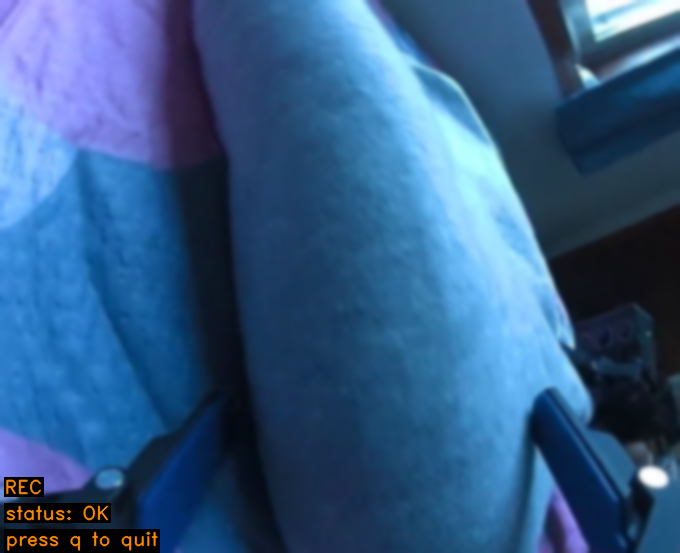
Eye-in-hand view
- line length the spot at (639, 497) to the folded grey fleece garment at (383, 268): 8 cm
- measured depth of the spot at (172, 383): 10 cm
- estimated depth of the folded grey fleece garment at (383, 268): 9 cm
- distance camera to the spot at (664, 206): 172 cm
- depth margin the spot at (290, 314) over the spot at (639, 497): 4 cm
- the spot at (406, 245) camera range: 9 cm
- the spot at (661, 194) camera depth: 170 cm
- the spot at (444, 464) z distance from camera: 8 cm
